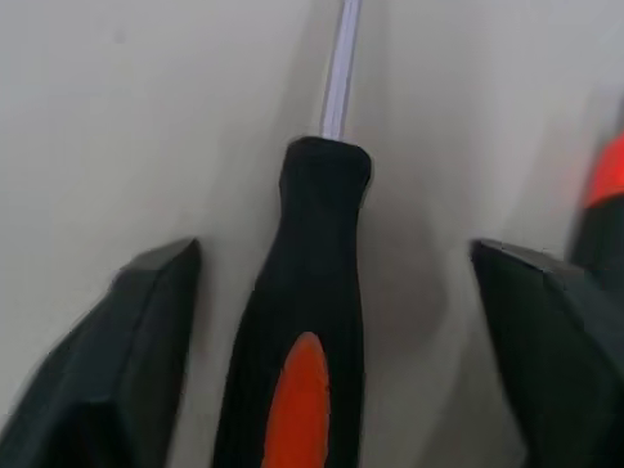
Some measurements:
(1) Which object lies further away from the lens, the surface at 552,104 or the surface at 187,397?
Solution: surface at 552,104
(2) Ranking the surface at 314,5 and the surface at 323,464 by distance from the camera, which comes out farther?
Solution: surface at 314,5
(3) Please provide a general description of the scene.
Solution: A screwdriver with a black and orange handle lies on a plain, light-coloured surface, between two dark gripper fingers. At the right edge, part of another black and orange object is visible.
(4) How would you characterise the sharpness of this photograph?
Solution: The image is rather soft and blurry, with little fine detail visible.
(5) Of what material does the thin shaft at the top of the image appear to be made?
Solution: The shaft appears to be made of metal.
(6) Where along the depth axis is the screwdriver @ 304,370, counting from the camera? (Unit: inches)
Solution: 3.2
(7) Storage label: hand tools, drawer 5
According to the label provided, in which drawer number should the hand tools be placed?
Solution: The hand tools should be placed in drawer 5.
